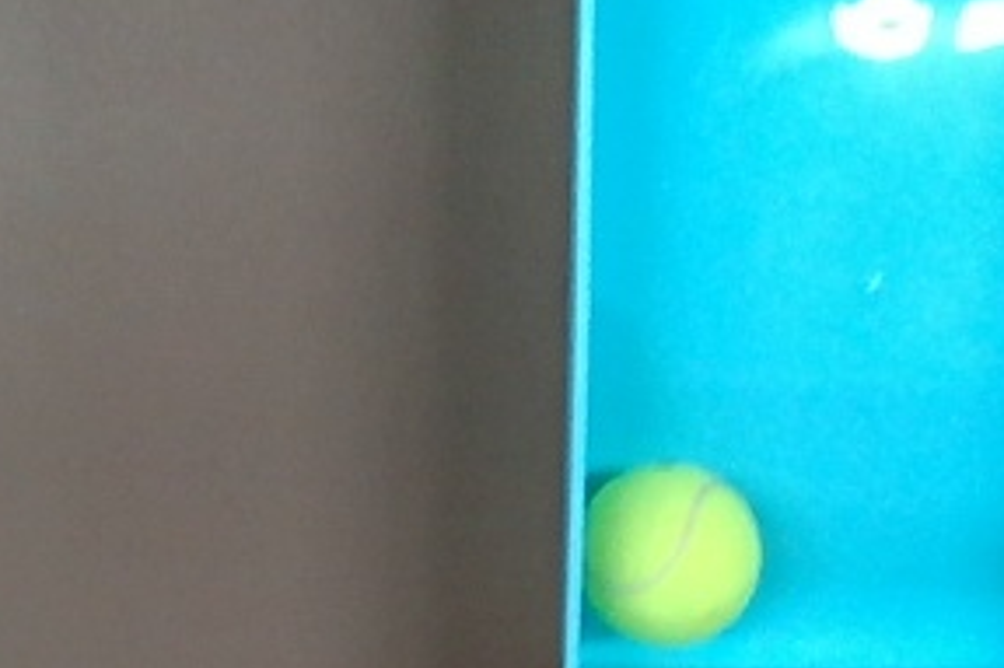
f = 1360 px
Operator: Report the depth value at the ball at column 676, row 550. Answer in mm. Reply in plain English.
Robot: From where the picture was taken, the ball at column 676, row 550 is about 469 mm away.
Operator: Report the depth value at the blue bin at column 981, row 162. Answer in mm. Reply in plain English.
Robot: From where the picture was taken, the blue bin at column 981, row 162 is about 497 mm away.
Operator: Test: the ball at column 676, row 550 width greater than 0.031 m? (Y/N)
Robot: Y
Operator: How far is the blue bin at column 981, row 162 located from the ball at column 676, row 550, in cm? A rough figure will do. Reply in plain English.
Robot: The direct distance between the blue bin at column 981, row 162 and the ball at column 676, row 550 works out to 19 cm.
